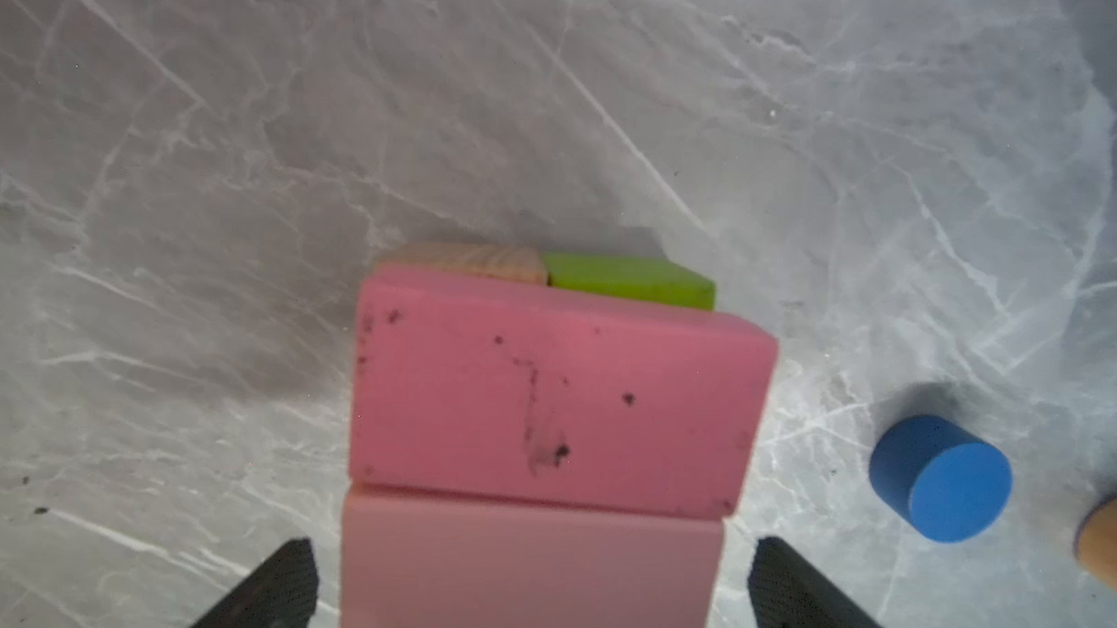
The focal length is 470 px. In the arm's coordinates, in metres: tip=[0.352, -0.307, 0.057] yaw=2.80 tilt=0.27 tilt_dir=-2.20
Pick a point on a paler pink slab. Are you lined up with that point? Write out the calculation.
Paler pink slab: at (528, 591)
Going straight down, the gripper lands at: (531, 570)
Offset right in the picture ≈ -0.001 m
Offset up in the picture ≈ 0.010 m, ignoring height (the point only appears below the landing spot because of the viewpoint)
Picture right, in the arm's axes = (cos(yaw), sin(yaw)) = (cos(2.80), sin(2.80)) = (-0.942, 0.335)
Picture up, in the arm's axes = (-sin(yaw), cos(yaw)) = (-0.335, -0.942)
Move = offset right × picture right + offset up × picture up = -0.001 × (-0.942, 0.335) + 0.010 × (-0.335, -0.942) = (-0.002, -0.010) m
Target = tip + move = (0.352, -0.307) + (-0.002, -0.010) = (0.350, -0.317) m
Length of the move = √((-0.002)² + (-0.010)²) = 0.010 m
Lined up (within 0.02 m)? 0.010 < 0.02, so yes
